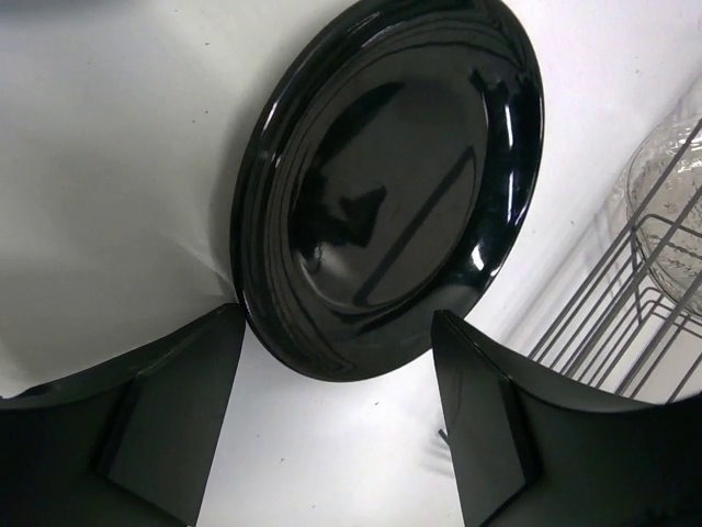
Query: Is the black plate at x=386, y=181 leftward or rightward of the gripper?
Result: Right
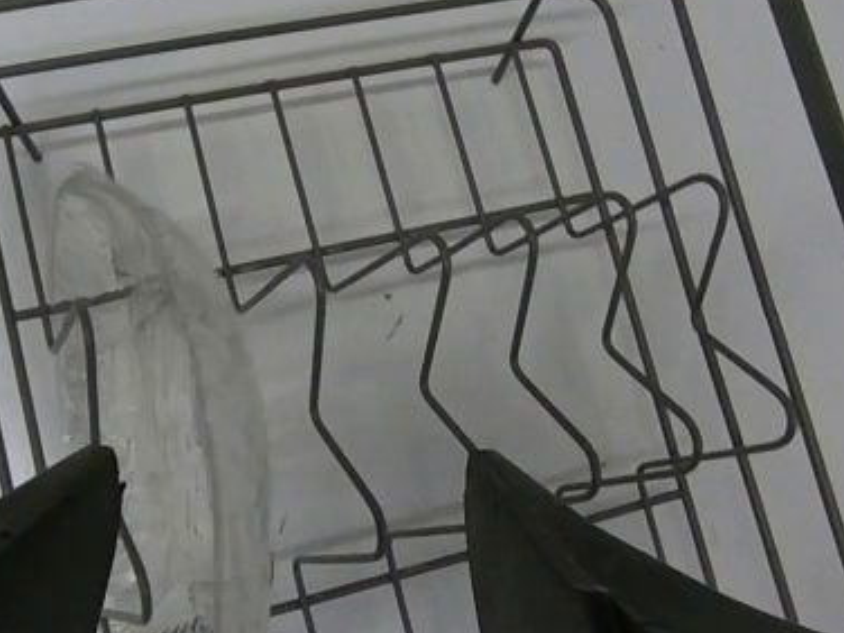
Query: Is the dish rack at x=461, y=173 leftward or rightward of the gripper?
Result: Right
